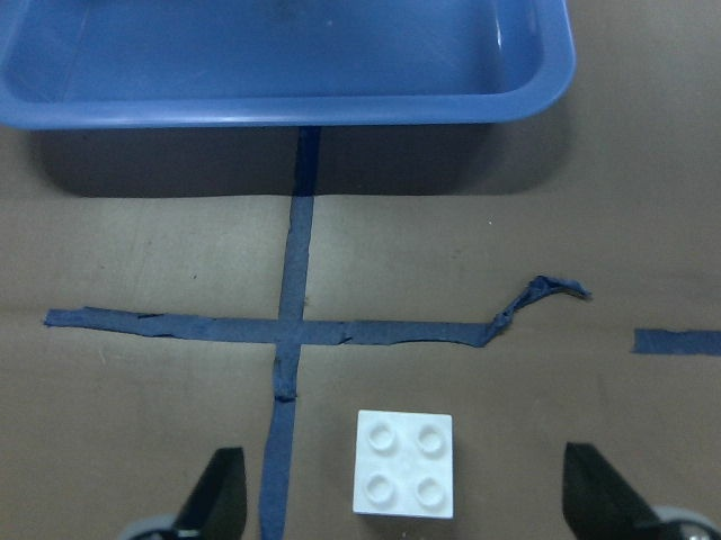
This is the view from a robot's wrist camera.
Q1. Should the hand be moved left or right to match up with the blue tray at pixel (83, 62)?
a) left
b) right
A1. a) left

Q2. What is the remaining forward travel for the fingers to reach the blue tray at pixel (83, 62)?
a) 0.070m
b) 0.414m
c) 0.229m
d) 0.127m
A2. d) 0.127m

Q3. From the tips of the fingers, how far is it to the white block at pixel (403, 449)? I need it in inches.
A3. 0.5in

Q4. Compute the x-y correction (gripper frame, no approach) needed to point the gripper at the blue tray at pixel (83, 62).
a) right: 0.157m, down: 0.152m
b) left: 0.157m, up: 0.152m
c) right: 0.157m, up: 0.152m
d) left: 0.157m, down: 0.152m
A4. b) left: 0.157m, up: 0.152m

